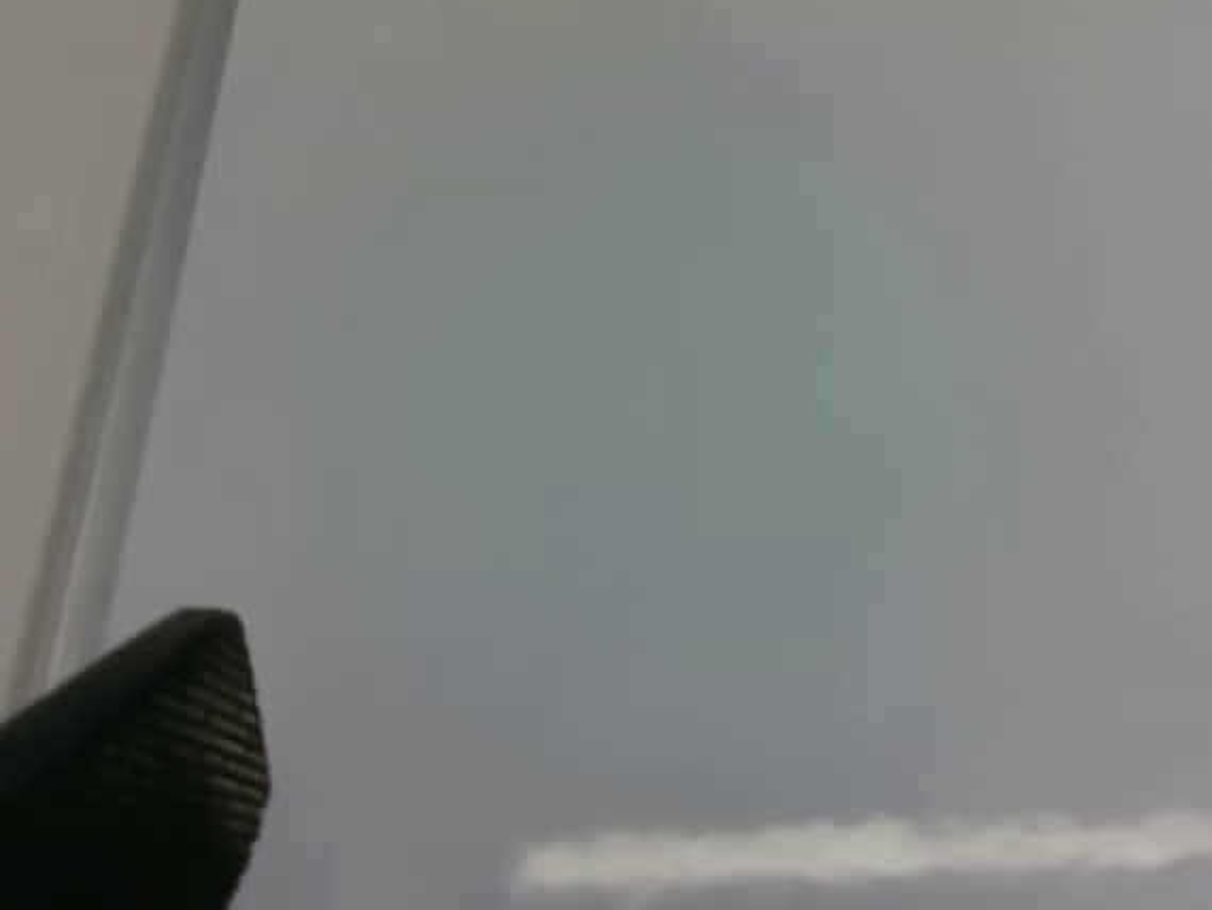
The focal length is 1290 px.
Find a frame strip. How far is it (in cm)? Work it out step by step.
Position in the image: (152, 271)
Opposite edges: (107, 292), (173, 308)
Apparent size = sqrt((173 - 107)^2 + (308 - 292)^2) = 68 px
True size ≈ 2.3 cm
Depth = focal length * true size / apparent size = 1290 * 2.3 / 68 = 43.6 cm
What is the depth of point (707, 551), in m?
0.388
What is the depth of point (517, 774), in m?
0.365
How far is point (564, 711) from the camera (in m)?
0.372
